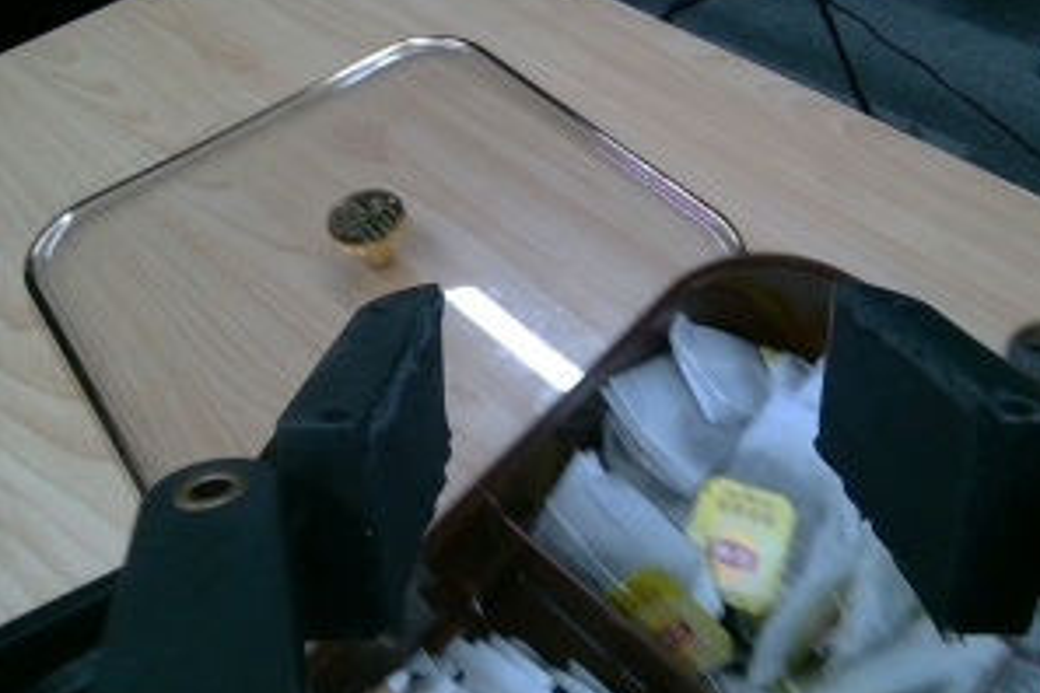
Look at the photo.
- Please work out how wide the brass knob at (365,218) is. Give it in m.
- I'd put it at 0.031 meters.
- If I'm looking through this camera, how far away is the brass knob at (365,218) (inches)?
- Close to 12.4 inches.
